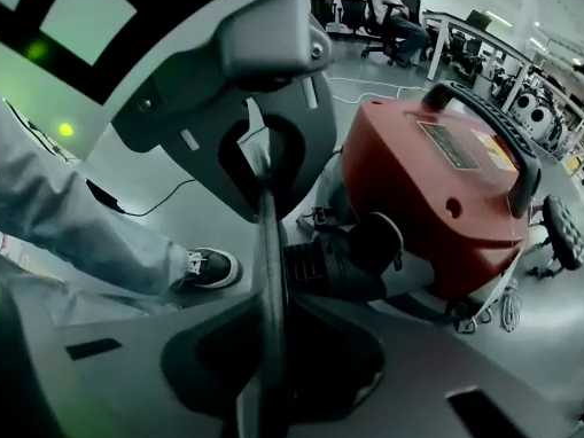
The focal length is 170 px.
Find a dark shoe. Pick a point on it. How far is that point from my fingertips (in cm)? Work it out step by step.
Where the fingertips would meet: pixel (267, 288), depth ~ 10.7 cm
Dark shoe: pixel (212, 270), depth ~ 42.4 cm
Forward = object depth - fingertip depth = 42.4 - 10.7 = 31.7 cm
Right of the fingertips ~ -16.4 cm
Down from the fingertips ~ 11.3 cm
Distance = sqrt(forward**2 + right**2 + down**2) = sqrt(31.7**2 + (-16.4)**2 + 11.3**2) = 37.4 cm
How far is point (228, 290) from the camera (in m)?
0.438
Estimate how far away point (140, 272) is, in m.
0.316
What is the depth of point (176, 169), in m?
0.694
